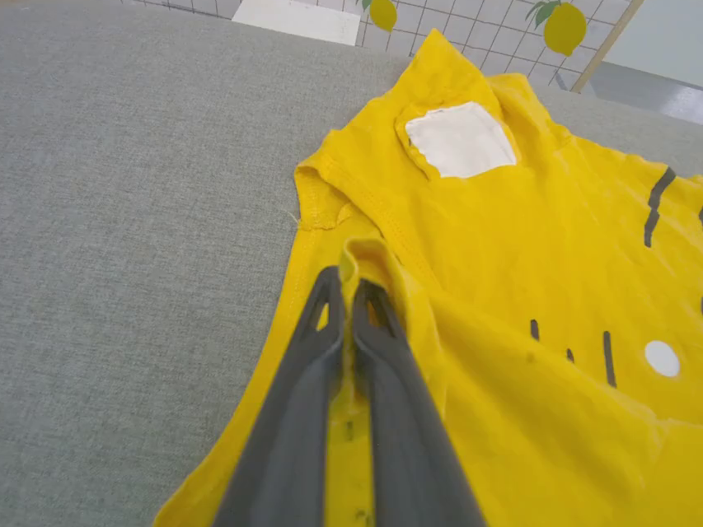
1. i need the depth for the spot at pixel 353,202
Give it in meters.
Around 0.21 m.
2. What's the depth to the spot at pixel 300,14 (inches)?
Around 29 in.
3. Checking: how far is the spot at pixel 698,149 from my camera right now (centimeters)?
Around 32 cm.
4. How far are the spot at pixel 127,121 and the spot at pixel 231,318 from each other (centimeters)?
Around 14 cm.
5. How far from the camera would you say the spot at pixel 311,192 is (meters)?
Around 0.21 m.
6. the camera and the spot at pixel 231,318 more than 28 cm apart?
No.
